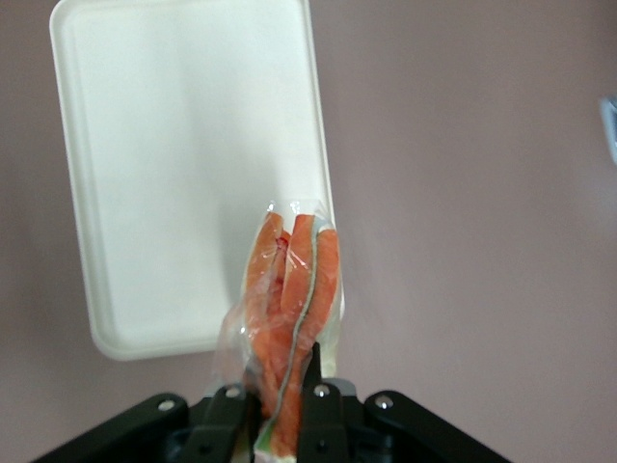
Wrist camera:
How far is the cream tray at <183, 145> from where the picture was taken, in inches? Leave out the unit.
15.2

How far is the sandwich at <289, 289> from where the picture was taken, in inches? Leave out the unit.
6.0

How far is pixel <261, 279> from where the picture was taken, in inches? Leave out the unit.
6.4

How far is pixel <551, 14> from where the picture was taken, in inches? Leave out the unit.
15.5

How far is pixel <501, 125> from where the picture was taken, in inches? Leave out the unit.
15.6

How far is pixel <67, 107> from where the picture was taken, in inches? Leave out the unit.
15.0

